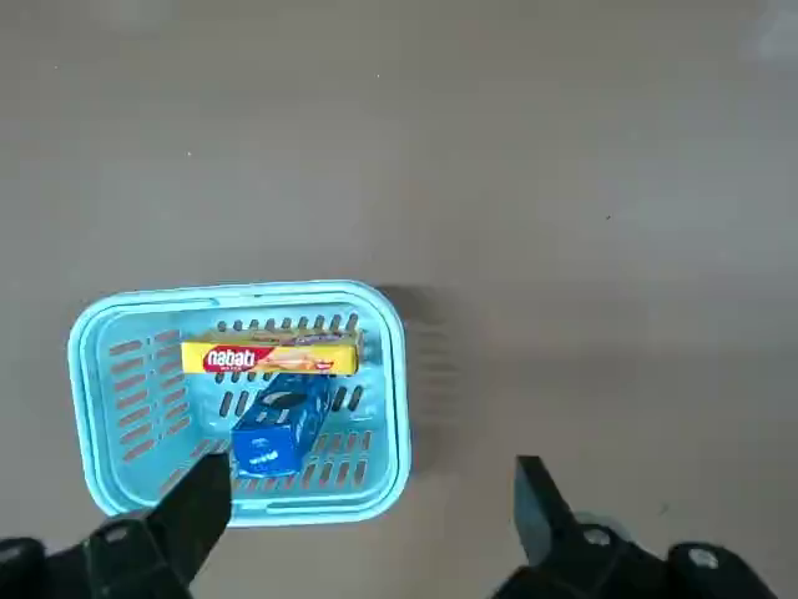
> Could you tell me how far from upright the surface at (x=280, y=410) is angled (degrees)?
about 5°
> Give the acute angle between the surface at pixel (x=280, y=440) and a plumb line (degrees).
about 87°
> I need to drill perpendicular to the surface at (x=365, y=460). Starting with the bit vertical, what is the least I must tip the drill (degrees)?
about 85°
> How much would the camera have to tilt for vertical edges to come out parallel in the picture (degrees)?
about 84°
